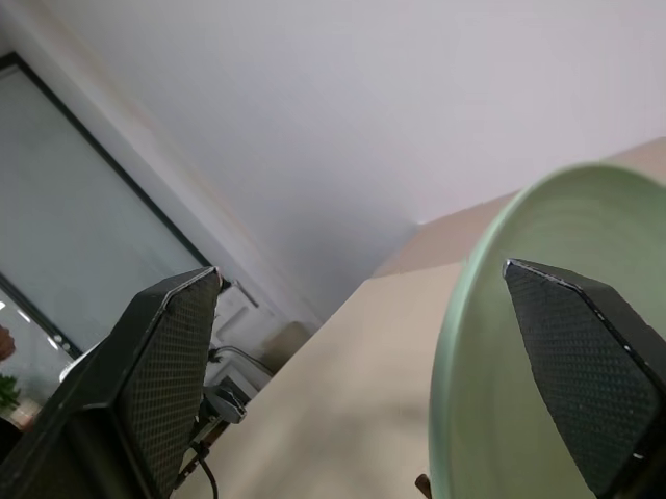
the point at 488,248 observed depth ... 4.4 in
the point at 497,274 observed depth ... 4.4 in
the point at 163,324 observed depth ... 2.7 in
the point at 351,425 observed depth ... 18.4 in
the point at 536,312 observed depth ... 3.5 in
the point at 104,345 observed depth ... 2.5 in
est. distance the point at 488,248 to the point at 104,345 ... 3.7 in
